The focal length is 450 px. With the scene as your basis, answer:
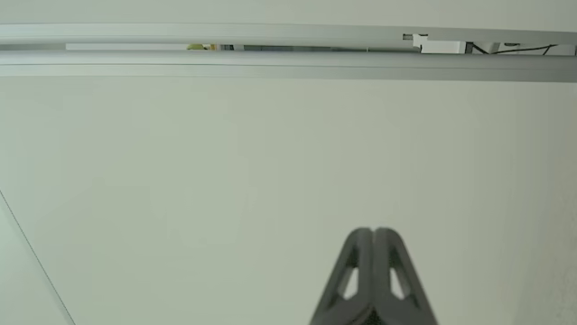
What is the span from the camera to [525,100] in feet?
2.05

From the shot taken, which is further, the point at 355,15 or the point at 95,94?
the point at 95,94

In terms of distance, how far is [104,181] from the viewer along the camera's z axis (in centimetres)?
85.9

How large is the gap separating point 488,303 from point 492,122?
1.280ft

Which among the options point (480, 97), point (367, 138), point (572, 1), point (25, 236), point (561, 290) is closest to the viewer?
point (561, 290)

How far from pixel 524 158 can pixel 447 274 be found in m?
0.27

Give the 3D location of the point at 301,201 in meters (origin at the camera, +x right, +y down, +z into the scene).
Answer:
(0.022, 0.069, 0.795)

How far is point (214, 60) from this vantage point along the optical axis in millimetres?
712

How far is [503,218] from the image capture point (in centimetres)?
71.7

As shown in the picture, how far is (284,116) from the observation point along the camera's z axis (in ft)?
2.40

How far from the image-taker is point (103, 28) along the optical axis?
0.74m

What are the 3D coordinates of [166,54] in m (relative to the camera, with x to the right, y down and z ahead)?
(-0.177, -0.158, 0.731)

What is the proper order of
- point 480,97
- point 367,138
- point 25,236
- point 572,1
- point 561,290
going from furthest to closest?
1. point 25,236
2. point 367,138
3. point 480,97
4. point 572,1
5. point 561,290

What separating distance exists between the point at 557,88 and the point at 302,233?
491mm

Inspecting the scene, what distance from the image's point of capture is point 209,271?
0.91m

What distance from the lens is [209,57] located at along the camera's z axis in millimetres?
714

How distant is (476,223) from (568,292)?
447 mm

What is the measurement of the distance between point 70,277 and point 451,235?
785mm

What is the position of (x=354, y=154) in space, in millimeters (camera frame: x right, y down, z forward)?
(108, -14, 735)

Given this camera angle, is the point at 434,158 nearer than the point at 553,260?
No

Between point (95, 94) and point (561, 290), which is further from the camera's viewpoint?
point (95, 94)

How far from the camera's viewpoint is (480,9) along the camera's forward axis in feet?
1.93

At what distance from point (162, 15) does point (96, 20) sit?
0.10 m
